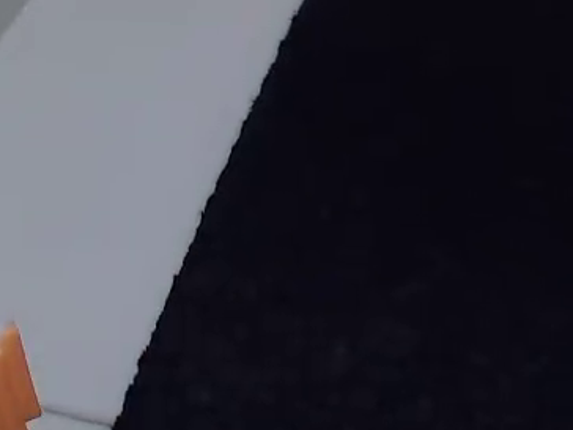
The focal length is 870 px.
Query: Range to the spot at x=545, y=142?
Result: The depth is 375 mm.
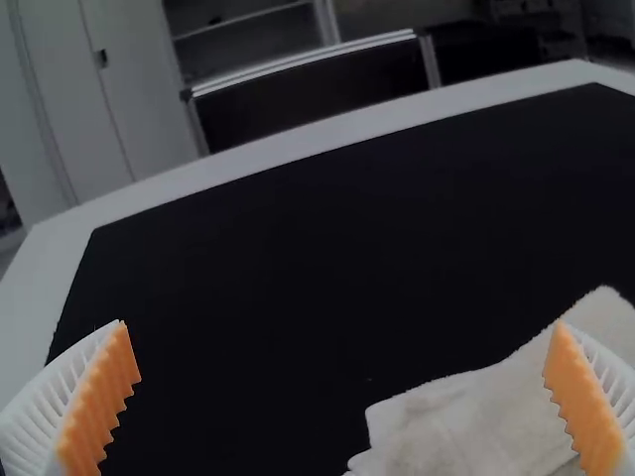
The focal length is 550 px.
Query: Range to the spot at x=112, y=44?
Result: The depth is 3067 mm.
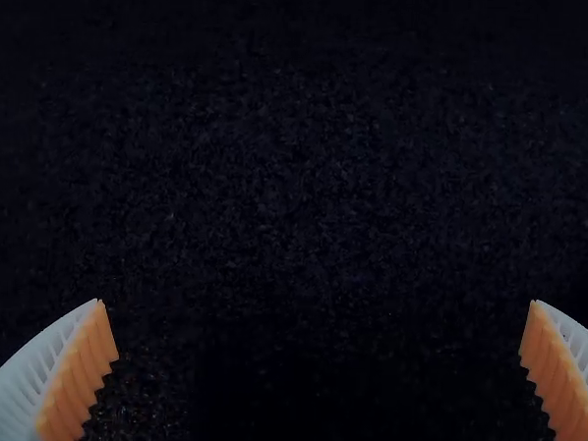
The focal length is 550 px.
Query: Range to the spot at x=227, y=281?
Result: The depth is 167 mm.
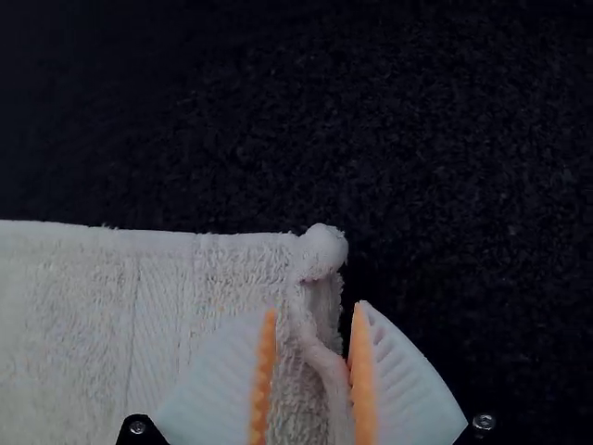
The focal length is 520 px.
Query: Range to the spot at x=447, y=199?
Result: The depth is 129 mm.
